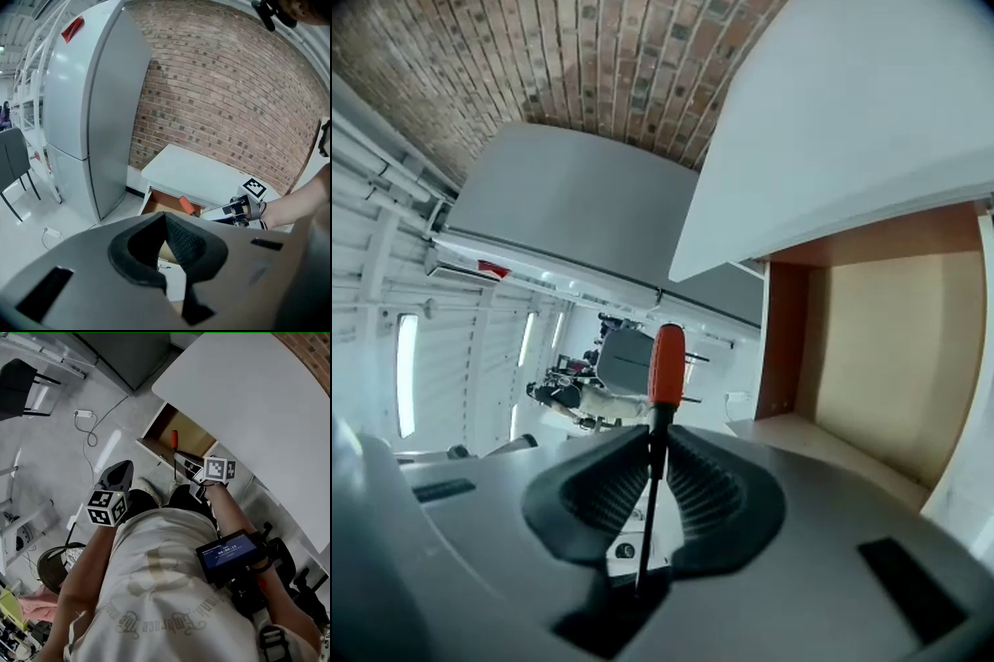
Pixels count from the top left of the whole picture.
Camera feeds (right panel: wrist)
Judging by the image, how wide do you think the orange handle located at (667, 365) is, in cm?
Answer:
Close to 2.2 centimetres.
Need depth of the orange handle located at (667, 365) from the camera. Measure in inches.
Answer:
I'd say 4.8 inches.
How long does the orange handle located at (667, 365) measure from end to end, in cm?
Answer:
Roughly 4.9 centimetres.
